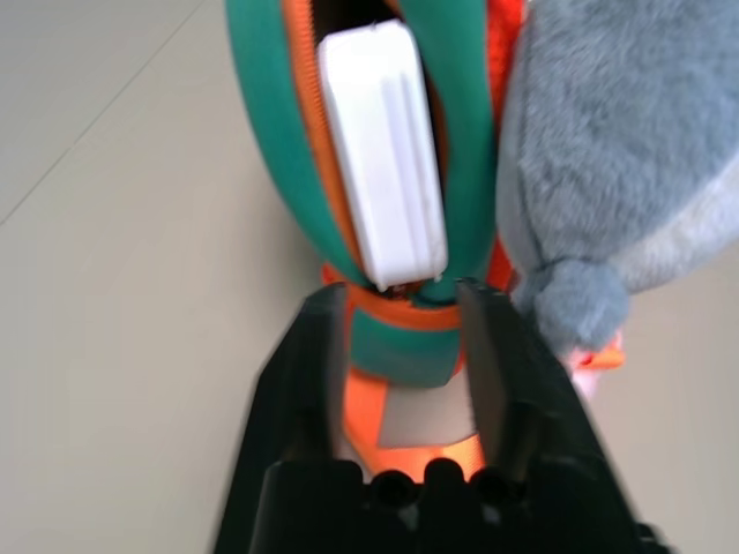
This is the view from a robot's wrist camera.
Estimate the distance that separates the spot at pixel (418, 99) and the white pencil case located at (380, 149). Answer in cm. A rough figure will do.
Around 2 cm.

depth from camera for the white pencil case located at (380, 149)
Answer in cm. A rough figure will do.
I'd say 14 cm.

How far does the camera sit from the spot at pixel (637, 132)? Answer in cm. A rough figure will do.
11 cm from the camera.

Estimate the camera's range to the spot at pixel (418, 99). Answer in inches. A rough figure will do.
About 5 in from the camera.

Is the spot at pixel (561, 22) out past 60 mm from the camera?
Yes

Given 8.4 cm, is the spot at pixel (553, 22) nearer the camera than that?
No

